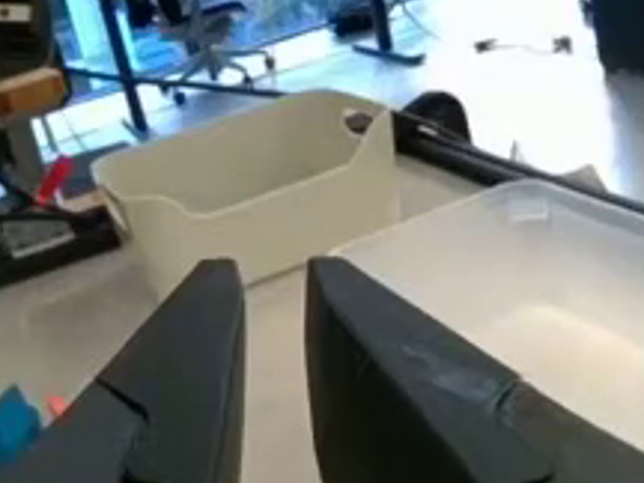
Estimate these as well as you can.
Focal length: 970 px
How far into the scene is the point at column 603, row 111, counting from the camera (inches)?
Approximately 136.5 in.
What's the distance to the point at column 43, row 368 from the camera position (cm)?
58.5 cm or so.
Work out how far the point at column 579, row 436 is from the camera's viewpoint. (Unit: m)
I'd say 0.071 m.
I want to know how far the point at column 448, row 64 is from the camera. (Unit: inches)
The depth is 180.2 in.
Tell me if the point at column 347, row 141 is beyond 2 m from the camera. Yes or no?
no
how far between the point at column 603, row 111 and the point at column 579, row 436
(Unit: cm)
Roughly 355.3 cm.
